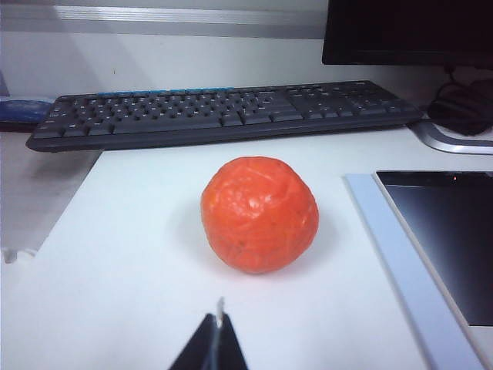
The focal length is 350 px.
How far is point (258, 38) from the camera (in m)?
0.54
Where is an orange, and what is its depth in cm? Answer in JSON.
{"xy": [259, 215], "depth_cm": 19.6}
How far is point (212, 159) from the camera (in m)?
0.36
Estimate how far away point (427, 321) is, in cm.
20.4
